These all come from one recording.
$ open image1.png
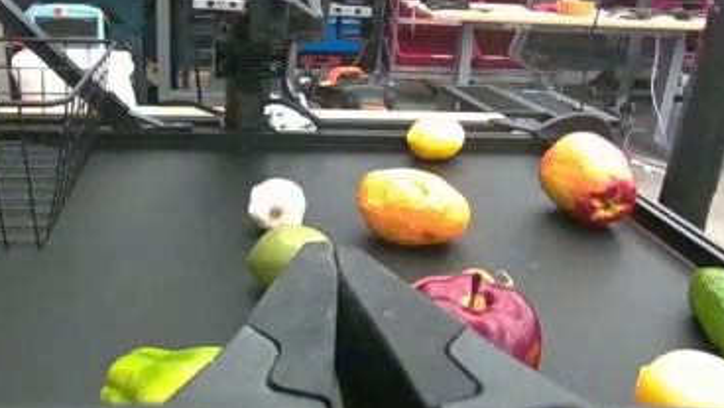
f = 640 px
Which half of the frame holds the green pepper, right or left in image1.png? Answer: Left.
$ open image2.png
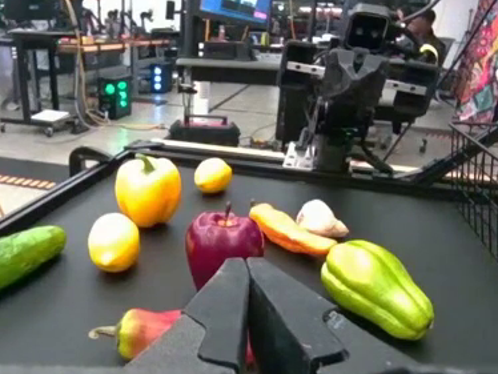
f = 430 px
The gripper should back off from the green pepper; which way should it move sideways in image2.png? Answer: Left.
